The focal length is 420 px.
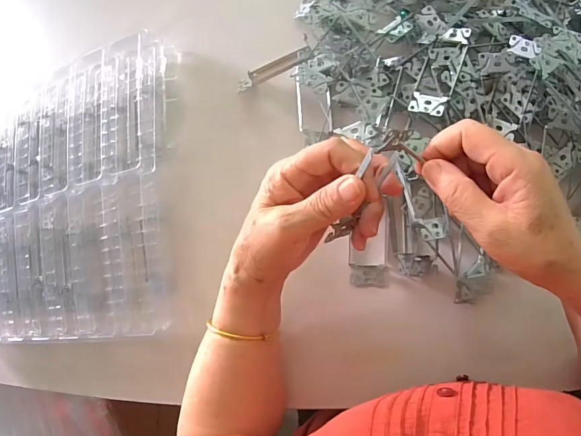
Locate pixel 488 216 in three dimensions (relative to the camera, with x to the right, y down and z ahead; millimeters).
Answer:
(122, -4, 236)

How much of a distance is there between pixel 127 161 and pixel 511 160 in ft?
1.23

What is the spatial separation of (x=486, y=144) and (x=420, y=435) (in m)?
0.20

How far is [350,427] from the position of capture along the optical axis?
0.26m

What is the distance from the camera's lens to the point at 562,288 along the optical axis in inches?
8.86

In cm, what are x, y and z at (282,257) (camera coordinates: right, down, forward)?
(-0.6, 2.9, 30.6)

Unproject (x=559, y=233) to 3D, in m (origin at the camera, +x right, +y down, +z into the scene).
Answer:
(0.168, 0.004, 0.220)

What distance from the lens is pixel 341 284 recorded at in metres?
0.40

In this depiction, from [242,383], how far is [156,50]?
14.61 inches

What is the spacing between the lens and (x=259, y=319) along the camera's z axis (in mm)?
345

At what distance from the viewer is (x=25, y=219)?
46.2 centimetres

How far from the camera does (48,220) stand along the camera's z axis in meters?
0.45

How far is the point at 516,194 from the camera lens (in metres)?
0.23

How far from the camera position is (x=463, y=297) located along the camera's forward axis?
13.46 inches

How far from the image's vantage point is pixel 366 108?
0.36 meters
